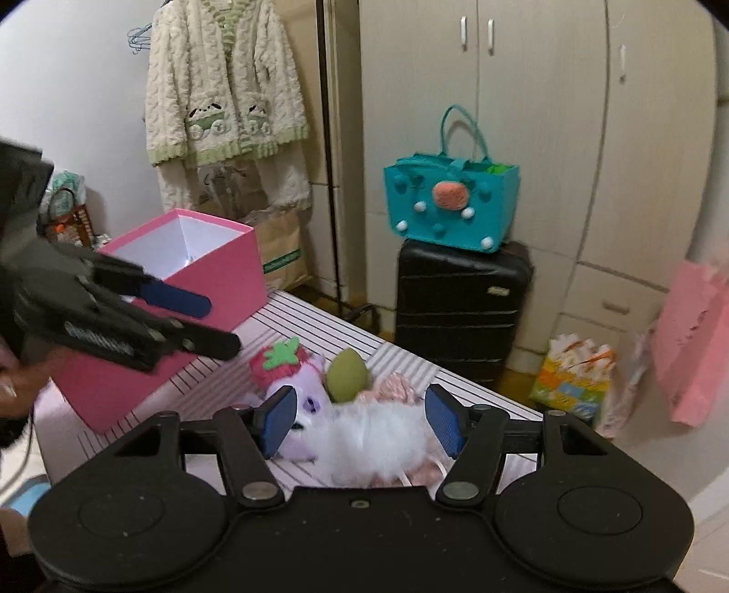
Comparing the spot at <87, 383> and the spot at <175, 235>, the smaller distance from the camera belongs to the spot at <87, 383>.
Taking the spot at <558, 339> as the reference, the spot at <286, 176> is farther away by 0.217 meters.
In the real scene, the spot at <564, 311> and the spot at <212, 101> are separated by 1.262 meters, point to point.
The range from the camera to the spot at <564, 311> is 0.936 meters.
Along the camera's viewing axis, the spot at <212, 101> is 0.797 meters out.
